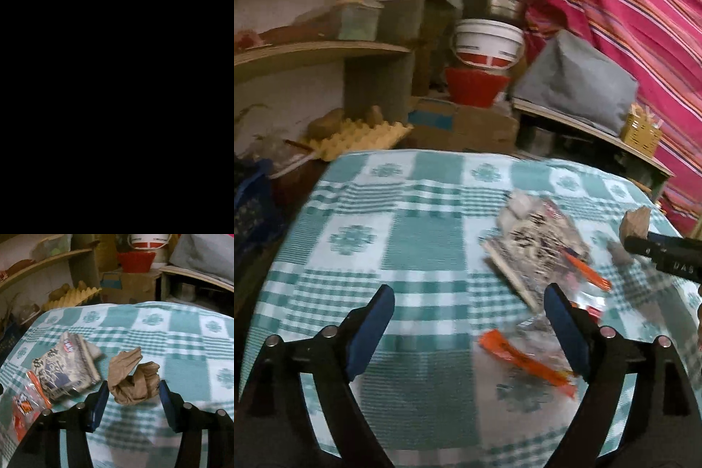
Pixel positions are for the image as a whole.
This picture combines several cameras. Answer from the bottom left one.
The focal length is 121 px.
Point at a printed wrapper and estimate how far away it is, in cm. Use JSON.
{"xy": [64, 371], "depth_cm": 15.5}
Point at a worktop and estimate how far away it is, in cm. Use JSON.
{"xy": [202, 343], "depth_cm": 21.8}
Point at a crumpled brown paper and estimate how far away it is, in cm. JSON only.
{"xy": [134, 378], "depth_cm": 11.2}
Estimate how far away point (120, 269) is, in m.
0.687
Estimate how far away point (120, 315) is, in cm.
28.9
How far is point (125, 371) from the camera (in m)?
0.100
